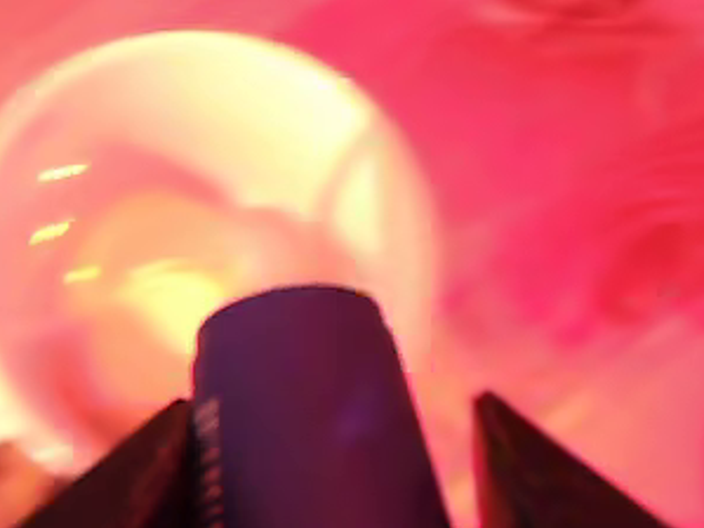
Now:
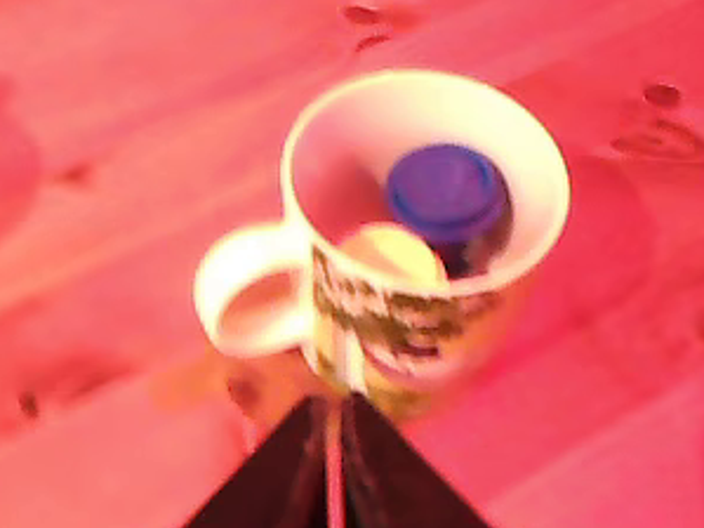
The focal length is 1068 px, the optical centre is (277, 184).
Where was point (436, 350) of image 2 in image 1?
hidden
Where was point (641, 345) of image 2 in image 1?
[526, 335]
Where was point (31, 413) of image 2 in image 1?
out of view
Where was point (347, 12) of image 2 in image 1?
out of view
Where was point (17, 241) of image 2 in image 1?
out of view
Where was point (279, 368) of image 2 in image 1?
hidden
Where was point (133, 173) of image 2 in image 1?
out of view
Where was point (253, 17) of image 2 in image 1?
out of view
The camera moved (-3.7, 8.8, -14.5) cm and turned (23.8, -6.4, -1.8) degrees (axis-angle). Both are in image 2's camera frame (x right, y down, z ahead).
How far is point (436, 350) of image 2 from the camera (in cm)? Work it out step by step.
In image 1: hidden, so can't triangulate
Depth by eye ≈ 30.3 cm
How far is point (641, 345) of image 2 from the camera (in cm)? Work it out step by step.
In image 1: (526, 335)
Lens distortion: small
With the camera's turn undone = (526, 335) rotated by (-23.8, 6.4, 1.8) degrees = (699, 877)
Parallax in y = 877 − 345 = 532 px
Pixels from centre = 877 − 184 = 693 px
Depth = (focal length × move down − pixels from centre × move ahead) ÷ parallax = (1068 × 8.8 − 693 × (-14.5)) ÷ 532 = (9398.4 − (-10048.5)) ÷ 532 = 19446.9 ÷ 532 = 36.6 cm
